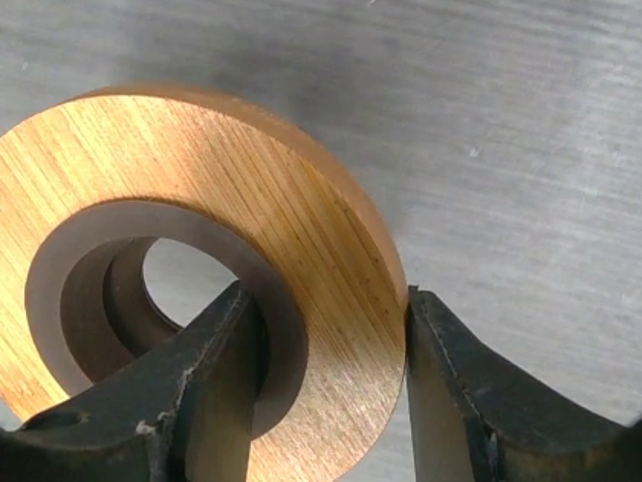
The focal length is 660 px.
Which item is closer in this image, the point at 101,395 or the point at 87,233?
the point at 101,395

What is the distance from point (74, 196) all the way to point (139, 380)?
0.174 feet

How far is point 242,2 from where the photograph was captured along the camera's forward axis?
0.191 metres

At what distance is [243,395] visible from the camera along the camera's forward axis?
119 mm

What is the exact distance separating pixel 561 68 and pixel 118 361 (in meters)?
0.142

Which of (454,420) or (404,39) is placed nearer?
(454,420)

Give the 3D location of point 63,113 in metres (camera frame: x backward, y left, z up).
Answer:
(-0.124, 0.048, 0.024)

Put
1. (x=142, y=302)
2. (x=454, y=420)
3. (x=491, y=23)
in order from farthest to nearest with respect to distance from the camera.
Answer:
(x=491, y=23) > (x=142, y=302) > (x=454, y=420)

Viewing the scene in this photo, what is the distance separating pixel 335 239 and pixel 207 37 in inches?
3.97

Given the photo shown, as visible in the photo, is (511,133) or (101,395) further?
(511,133)

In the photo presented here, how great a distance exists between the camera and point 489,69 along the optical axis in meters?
0.188

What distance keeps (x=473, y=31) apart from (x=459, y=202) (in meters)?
0.051

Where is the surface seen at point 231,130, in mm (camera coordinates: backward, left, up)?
(-118, 16, 20)

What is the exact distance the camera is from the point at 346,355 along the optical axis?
132 mm

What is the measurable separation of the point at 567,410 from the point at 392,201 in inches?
5.13

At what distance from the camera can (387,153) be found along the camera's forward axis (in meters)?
0.200

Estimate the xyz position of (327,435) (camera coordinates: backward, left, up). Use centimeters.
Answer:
(-14.0, -0.2, -4.1)

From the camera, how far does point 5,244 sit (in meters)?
0.138

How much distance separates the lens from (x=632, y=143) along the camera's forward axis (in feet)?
0.623

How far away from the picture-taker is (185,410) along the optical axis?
0.080 metres

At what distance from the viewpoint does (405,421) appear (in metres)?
0.231

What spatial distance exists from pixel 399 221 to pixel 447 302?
0.103 feet

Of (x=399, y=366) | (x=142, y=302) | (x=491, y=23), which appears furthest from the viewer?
(x=491, y=23)
